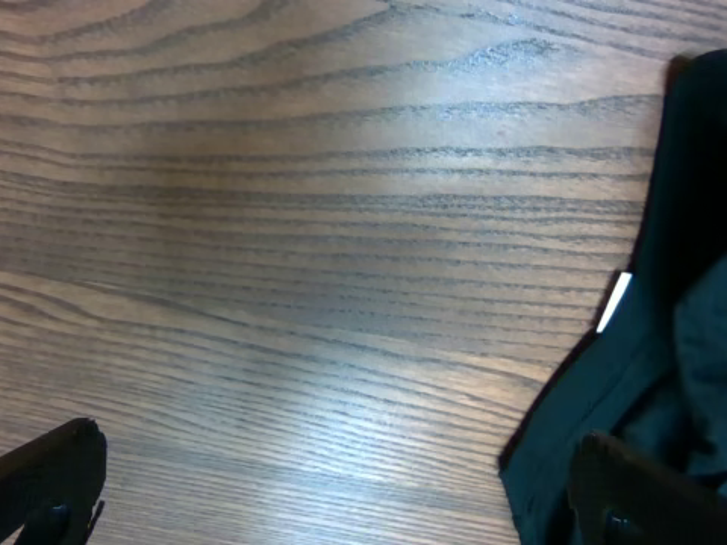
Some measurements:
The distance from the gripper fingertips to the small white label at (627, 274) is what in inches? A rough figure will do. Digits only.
6
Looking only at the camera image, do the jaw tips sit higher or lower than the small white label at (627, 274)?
lower
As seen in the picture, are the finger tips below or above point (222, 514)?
above
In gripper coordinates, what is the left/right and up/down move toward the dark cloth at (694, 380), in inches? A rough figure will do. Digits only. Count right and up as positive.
[6, -2]
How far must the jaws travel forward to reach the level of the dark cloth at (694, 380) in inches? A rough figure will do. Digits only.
3
